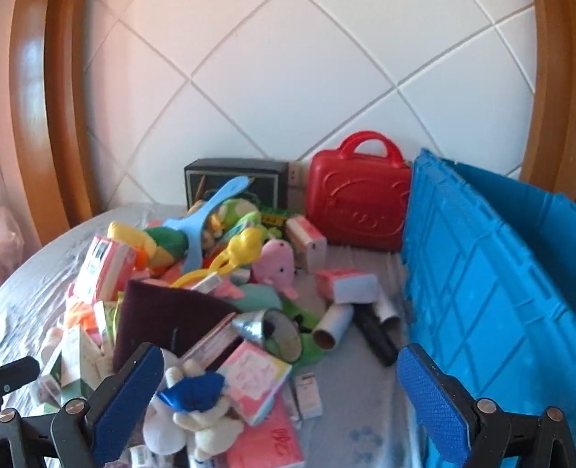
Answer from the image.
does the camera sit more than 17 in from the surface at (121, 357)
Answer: No
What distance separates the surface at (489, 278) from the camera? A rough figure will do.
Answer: 7 in
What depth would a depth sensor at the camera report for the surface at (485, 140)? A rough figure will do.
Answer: 26 in
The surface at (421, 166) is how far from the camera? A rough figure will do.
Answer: 18 in
